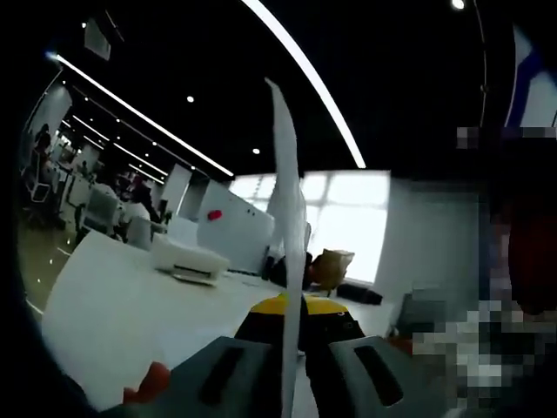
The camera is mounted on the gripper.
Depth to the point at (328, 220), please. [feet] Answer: 10.3
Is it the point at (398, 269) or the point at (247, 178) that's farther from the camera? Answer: point at (247, 178)
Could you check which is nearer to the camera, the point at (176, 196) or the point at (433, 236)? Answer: point at (433, 236)
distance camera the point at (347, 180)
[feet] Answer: 10.6
